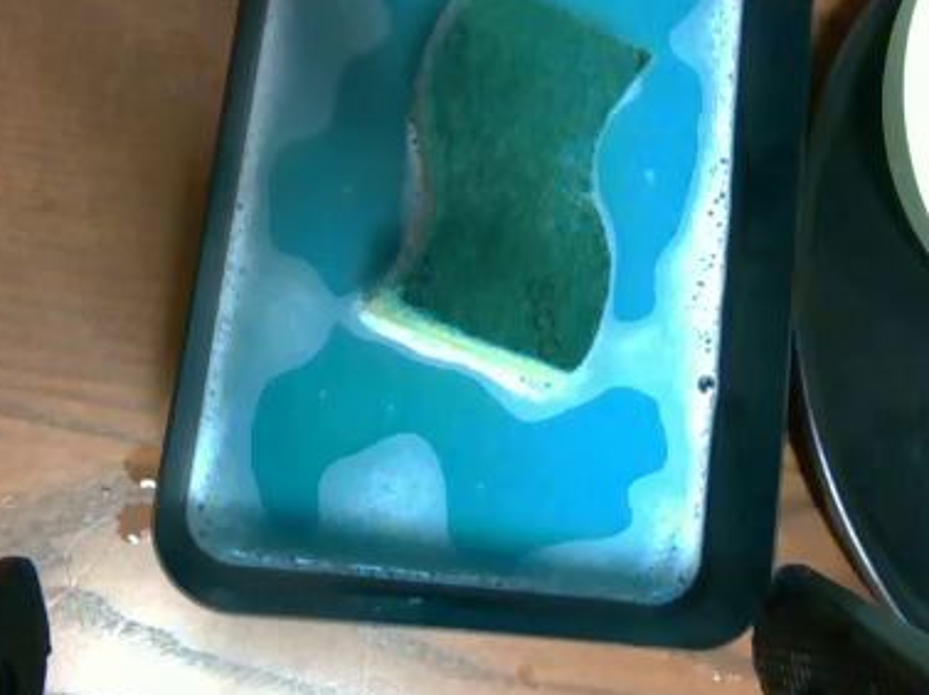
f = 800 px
In the pointing direction, the distance still to close between the jaws and the green sponge near (491,294) is 154 mm.
To reach the green sponge near (491,294), the hand has to go right.
